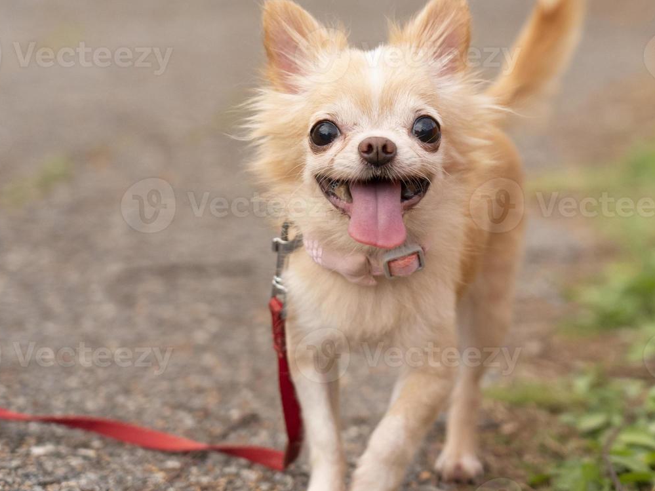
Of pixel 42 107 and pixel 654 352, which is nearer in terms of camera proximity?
pixel 654 352

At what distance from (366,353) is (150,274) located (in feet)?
6.65

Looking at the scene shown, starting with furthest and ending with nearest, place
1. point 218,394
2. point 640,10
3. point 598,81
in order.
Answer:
point 640,10 > point 598,81 > point 218,394

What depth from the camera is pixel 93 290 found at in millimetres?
4978

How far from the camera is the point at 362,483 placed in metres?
2.65

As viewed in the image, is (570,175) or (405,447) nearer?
(405,447)

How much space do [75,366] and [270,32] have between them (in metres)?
1.92

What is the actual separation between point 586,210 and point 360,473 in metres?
4.42

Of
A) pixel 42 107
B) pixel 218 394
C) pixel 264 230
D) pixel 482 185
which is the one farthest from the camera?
pixel 42 107

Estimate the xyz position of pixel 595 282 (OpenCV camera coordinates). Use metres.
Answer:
(1.68, 0.23, 5.46)

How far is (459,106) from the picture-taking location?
2.96 metres

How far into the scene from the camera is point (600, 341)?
472 cm

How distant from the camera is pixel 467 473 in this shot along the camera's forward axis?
3.40 metres

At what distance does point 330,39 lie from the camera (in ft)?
9.89

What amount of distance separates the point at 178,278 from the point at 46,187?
5.83 feet

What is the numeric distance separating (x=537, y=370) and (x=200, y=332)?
174cm

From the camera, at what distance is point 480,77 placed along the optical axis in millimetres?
3224

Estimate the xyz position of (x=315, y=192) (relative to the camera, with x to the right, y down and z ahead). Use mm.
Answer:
(-37, -170, 2816)

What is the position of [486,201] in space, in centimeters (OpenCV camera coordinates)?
(62, -17, 338)

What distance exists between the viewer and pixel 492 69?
9.44 metres

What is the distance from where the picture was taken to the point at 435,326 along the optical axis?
285cm

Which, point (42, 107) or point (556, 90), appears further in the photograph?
point (42, 107)

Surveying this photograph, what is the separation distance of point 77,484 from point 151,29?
8.59 m
